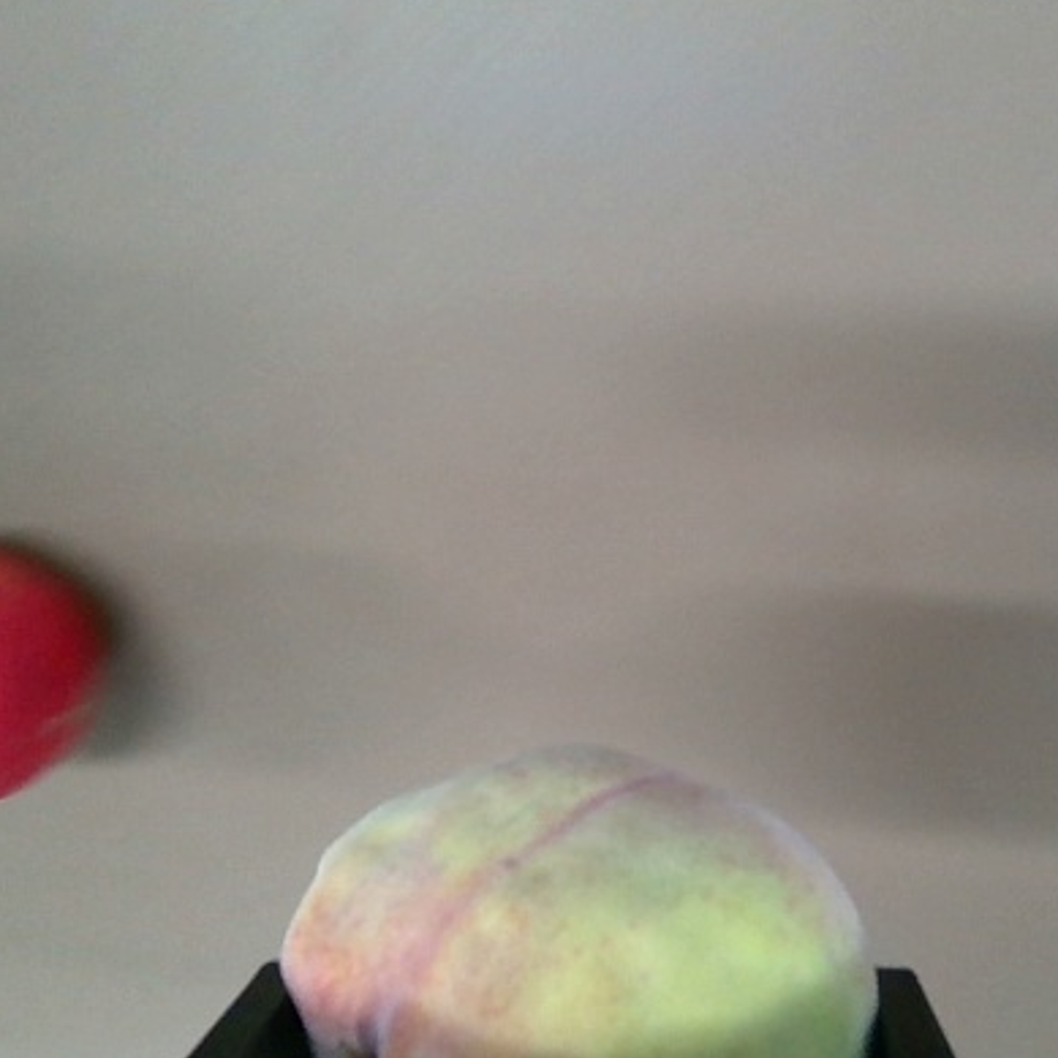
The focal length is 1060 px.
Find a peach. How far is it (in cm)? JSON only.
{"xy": [580, 980], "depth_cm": 12.0}
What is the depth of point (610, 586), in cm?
30.3
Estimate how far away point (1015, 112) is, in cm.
23.9
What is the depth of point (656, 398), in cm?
27.9
